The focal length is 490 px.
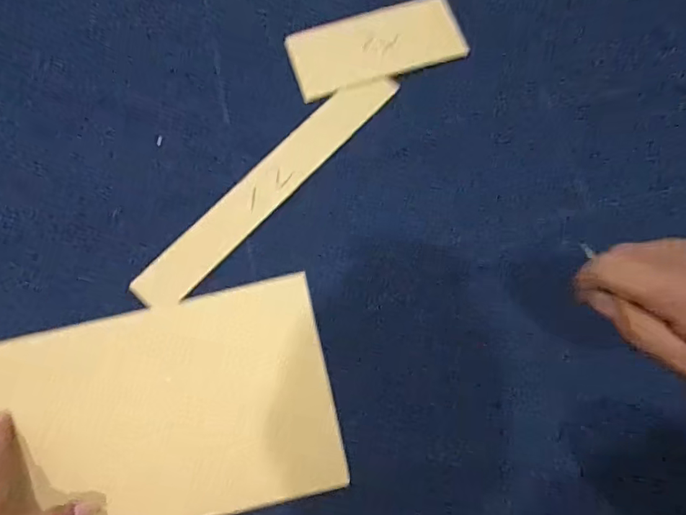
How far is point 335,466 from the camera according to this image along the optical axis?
1.529ft

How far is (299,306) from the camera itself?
51.5 centimetres

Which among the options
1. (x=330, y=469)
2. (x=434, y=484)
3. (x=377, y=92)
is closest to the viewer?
(x=330, y=469)

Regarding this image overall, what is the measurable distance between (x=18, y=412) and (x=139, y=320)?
0.141 m

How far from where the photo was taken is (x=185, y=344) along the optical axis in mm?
523

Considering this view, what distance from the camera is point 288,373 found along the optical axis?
503mm

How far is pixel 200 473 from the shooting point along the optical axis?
0.490 meters

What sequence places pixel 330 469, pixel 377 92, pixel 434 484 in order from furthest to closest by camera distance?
1. pixel 377 92
2. pixel 434 484
3. pixel 330 469

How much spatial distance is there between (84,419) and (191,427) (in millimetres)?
107

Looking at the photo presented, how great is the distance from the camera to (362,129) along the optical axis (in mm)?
571

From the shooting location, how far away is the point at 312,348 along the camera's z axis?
1.654 ft

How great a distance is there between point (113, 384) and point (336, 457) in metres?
0.241

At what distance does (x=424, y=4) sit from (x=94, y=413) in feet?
1.981

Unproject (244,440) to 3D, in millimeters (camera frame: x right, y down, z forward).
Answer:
(-99, 182, 496)

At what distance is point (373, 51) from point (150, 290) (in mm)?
377

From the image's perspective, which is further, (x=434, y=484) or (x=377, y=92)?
(x=377, y=92)

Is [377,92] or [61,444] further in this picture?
[377,92]

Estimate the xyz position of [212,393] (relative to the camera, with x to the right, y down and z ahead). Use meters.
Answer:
(-0.134, 0.140, 0.512)

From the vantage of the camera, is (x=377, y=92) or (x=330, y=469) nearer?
(x=330, y=469)

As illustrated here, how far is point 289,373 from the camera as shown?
0.502 m

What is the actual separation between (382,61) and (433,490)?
487mm

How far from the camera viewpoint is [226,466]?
0.491m

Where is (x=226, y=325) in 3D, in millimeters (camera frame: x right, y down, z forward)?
(-123, 72, 524)
